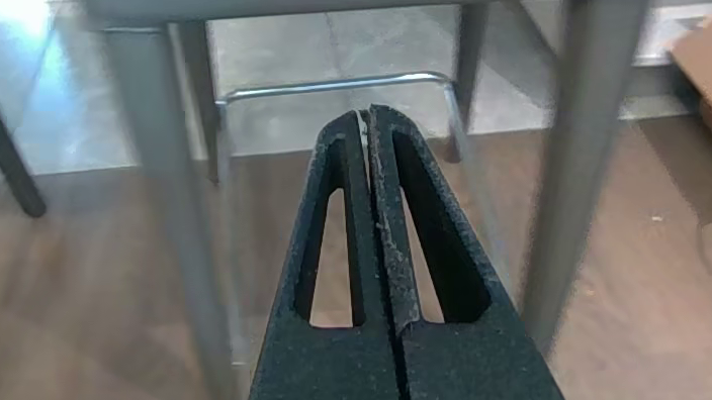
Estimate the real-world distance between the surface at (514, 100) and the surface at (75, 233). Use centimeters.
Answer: 76.8cm
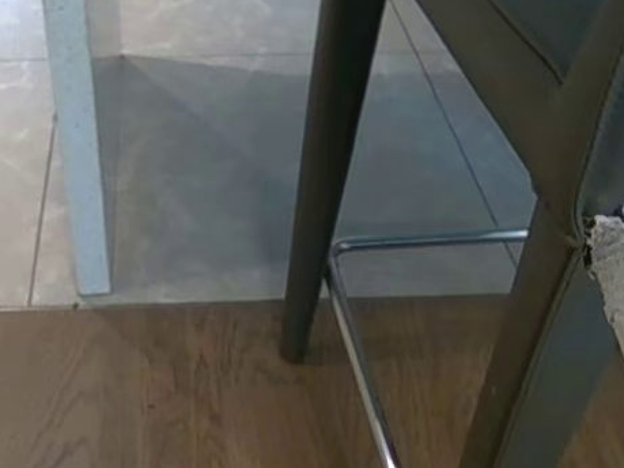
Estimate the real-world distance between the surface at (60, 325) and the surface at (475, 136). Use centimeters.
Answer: 69.5cm
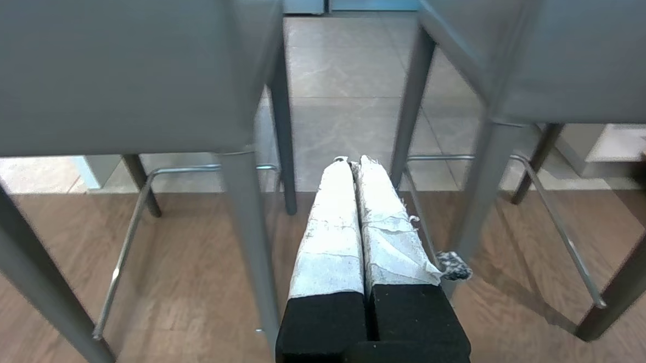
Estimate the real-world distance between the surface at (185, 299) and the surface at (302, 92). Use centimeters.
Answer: 101.4cm
